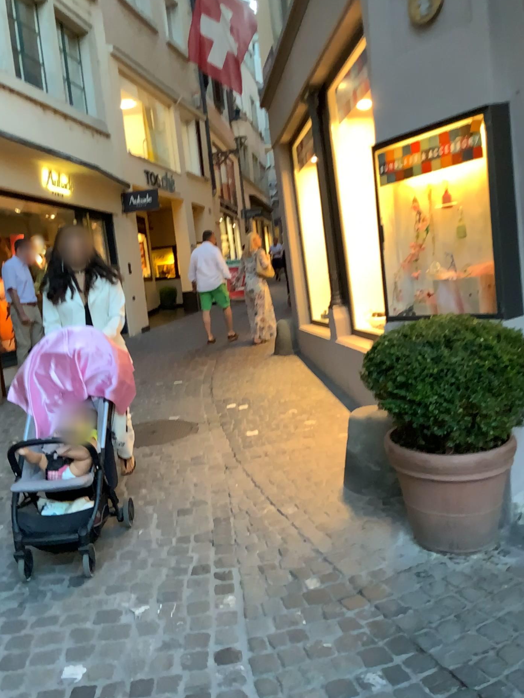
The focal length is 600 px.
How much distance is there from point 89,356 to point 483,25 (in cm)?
247

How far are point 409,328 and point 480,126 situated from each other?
1005 millimetres

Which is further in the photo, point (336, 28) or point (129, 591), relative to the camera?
point (336, 28)

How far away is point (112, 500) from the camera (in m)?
2.97

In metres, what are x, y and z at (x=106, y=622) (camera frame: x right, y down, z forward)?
(-0.61, 1.06, 2.36)

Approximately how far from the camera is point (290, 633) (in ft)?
7.20

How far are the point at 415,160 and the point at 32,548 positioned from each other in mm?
2669

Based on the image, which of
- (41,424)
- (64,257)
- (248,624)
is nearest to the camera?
(248,624)

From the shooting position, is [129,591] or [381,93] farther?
[381,93]

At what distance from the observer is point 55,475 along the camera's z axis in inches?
111

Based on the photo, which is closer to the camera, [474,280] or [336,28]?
[474,280]

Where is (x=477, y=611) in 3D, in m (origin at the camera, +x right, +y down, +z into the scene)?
(0.78, 0.95, 2.21)

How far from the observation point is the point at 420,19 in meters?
2.92

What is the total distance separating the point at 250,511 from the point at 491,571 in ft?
4.28

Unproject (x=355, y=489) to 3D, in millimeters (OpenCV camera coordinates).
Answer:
(517, 774, 3335)

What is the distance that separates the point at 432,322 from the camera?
2687 millimetres

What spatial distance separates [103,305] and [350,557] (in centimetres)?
199

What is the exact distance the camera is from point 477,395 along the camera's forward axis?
232 centimetres

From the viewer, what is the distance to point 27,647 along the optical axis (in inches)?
88.1

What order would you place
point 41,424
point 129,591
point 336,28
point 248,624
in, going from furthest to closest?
point 336,28 → point 41,424 → point 129,591 → point 248,624

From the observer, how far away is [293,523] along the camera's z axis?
3.10 metres

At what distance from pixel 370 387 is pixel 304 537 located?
0.83 meters

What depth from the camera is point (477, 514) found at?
2.57m
